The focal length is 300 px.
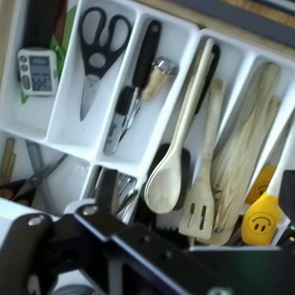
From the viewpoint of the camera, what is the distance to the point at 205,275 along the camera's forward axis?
0.075 m

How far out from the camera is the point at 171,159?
19.83 inches

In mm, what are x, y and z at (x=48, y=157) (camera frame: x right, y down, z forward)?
(-185, 19, 559)

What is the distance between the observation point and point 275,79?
1.622 feet

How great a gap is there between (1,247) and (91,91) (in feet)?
1.512

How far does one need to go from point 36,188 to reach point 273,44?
0.480 metres

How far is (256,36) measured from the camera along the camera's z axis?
0.433 meters

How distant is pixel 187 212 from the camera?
0.549 meters

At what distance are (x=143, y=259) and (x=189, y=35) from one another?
445 mm

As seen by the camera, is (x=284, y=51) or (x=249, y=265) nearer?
(x=249, y=265)

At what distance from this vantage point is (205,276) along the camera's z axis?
75 millimetres

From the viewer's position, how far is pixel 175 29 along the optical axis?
1.579 ft

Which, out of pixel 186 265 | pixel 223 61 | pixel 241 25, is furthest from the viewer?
pixel 223 61

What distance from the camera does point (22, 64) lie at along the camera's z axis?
1.645ft

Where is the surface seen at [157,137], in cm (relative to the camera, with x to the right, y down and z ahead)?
(1.8, -1.8, 52.2)

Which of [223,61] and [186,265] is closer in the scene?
[186,265]

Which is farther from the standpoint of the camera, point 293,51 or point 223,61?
point 223,61

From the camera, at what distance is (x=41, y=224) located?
4.13 inches

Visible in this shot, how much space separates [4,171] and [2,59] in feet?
0.684

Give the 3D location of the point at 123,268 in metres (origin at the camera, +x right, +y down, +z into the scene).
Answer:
(-0.008, 0.038, 0.095)

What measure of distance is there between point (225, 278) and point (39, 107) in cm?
53.6

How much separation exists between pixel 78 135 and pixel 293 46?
1.249 ft

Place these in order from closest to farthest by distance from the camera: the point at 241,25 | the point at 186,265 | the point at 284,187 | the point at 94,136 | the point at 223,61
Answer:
the point at 186,265 < the point at 284,187 < the point at 241,25 < the point at 223,61 < the point at 94,136
